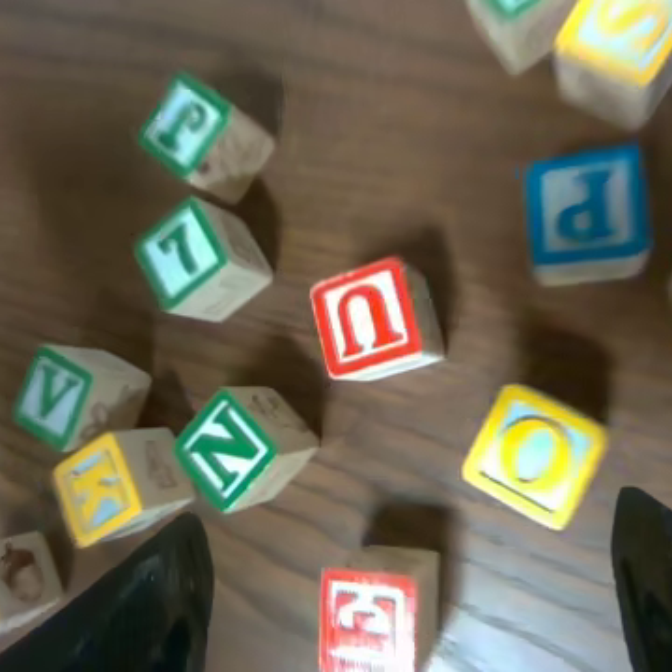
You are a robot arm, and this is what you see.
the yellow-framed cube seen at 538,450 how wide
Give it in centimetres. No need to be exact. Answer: about 3 cm
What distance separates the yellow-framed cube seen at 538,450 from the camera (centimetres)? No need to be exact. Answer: about 16 cm
